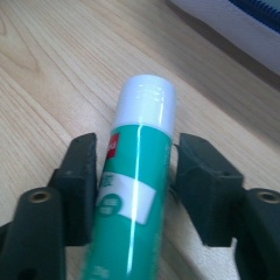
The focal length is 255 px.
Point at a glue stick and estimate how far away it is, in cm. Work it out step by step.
Location: (134, 163)
Endpoints: (101, 174), (168, 187)
Span in the image = √((168 − 101)² + (187 − 174)²) = 68 px
Real span ≈ 2.2 cm
Distance = focal length × real span ÷ span in the image = 255 × 2.2 ÷ 68 = 8.2 cm
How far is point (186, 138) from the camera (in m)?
0.090
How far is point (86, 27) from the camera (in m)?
0.158
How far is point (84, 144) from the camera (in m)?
0.086
